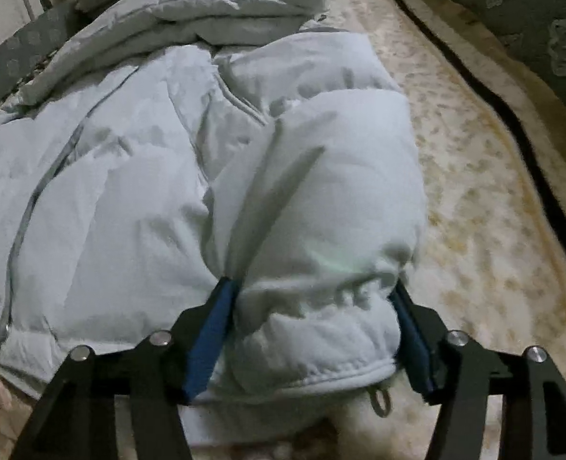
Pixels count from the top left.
please estimate depth for point (472, 178) -> 15.2 cm
please estimate depth for point (162, 214) -> 13.5 cm
please estimate depth for point (477, 111) -> 18.1 cm
please estimate depth for point (352, 214) -> 9.5 cm
please estimate depth for point (431, 188) -> 15.7 cm
please estimate depth for point (332, 169) -> 10.3 cm
Say the depth of point (403, 173). -> 10.7 cm
Between point (431, 188) and point (403, 173), how far is it? -> 6.4 cm
